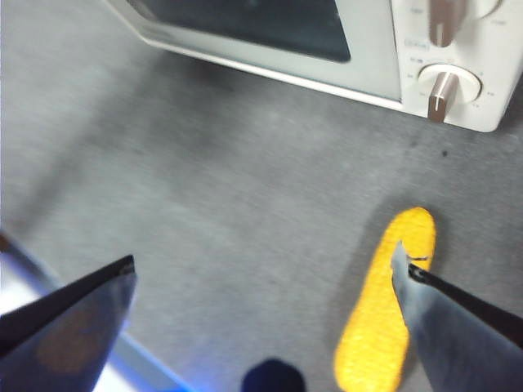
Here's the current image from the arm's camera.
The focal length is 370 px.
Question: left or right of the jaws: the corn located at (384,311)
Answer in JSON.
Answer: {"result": "right"}

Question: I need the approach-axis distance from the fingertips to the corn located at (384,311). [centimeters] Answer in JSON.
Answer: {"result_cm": 8.5}

